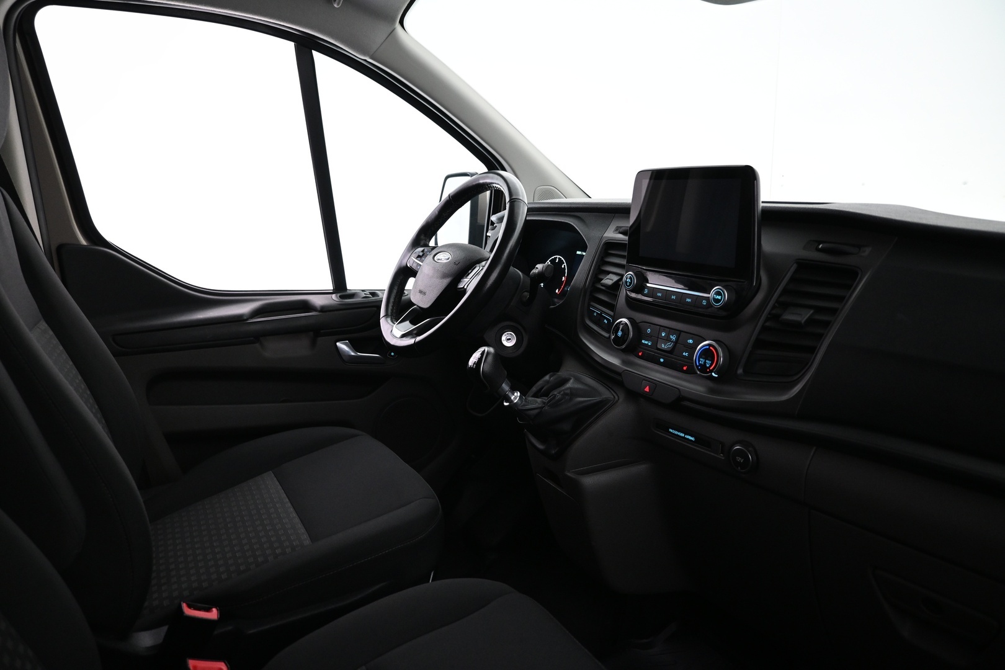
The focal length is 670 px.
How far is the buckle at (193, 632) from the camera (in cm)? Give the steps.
Opposite edges: (202, 605), (176, 661)
Actual size ≈ 7.6 cm
Size in pixels = √((202 − 176)² + (661 − 605)²) = 62 px
Depth = focal length × actual size ÷ size in pixels = 670 × 7.6 ÷ 62 = 82.1 cm
